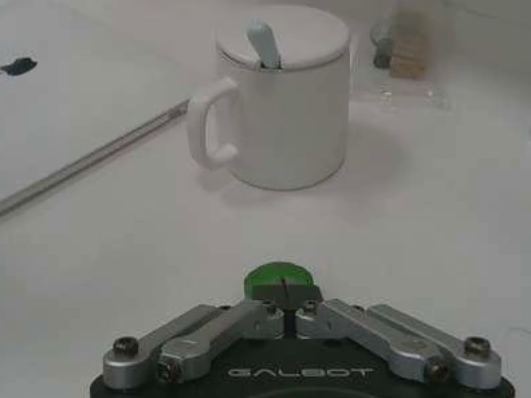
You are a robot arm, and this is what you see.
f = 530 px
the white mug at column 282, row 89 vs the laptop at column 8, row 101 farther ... The laptop.
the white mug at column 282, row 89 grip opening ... 10.0 centimetres.
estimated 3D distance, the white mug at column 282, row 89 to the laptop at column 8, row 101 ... 25.8 centimetres.
